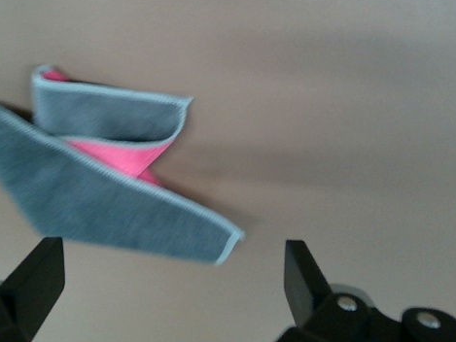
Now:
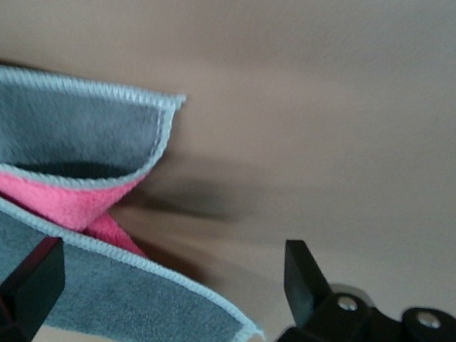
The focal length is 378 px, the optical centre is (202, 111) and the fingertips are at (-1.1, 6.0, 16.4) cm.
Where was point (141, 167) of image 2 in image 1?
[170, 137]
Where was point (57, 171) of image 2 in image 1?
[123, 141]
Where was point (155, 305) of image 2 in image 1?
[179, 226]
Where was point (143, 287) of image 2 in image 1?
[171, 214]
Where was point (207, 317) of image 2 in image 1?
[210, 230]
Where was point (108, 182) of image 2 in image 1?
[152, 145]
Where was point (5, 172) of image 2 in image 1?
[96, 142]
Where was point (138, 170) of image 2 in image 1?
[168, 138]
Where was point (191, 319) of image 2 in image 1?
[200, 233]
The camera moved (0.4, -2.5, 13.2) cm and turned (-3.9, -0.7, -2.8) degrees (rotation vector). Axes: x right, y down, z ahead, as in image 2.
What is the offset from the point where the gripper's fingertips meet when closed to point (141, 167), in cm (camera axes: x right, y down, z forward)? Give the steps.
Same point in image 1: (170, 137)
Lens distortion: small
Without the rotation = (170, 137) rotated by (3.9, 0.7, 2.8) degrees = (174, 110)
Parallax in y = 110 - 167 = -57 px
Pixels from centre = 110 - 111 = -1 px
Depth = (focal length * move down - pixels from centre * move ahead) / parallax = (378 * (-2.5) - (-1) * 13.2) / (-57) = (-945 - (-13.2)) / (-57) = -931.8 / (-57) = 16.3 cm
Right of the camera = (x - centre x) * depth / focal length = (141 - 202) * 16.3 / 378 = -2.6 cm
Down from the camera = (y - centre y) * depth / focal length = (167 - 111) * 16.3 / 378 = 2.4 cm
From the fingertips = (right, down, depth) - fingertips = (-2.6, 2.4, 16.3) - (-1.1, 6.0, 16.4) = (-1.5, -3.6, -0.1) cm
Between the fingers? no
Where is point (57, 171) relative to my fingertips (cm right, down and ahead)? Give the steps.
Same point in image 1: (123, 141)
Lens distortion: small
Without the rotation = (123, 141) rotated by (3.9, 0.7, 2.8) degrees = (127, 111)
Parallax in x = 127 - 57 = 70 px
Pixels from centre = 127 - 202 = -75 px
Depth = (focal length * move right - pixels from centre * move ahead) / parallax = (378 * 0.4 - (-75) * 13.2) / 70 = (151.2 - (-990)) / 70 = 1141.2 / 70 = 16.3 cm
Right of the camera = (x - centre x) * depth / focal length = (57 - 202) * 16.3 / 378 = -6.3 cm
Down from the camera = (y - centre y) * depth / focal length = (171 - 111) * 16.3 / 378 = 2.6 cm
From the fingertips = (right, down, depth) - fingertips = (-6.3, 2.6, 16.3) - (-1.1, 6.0, 16.4) = (-5.2, -3.4, -0.1) cm
Between the fingers? no
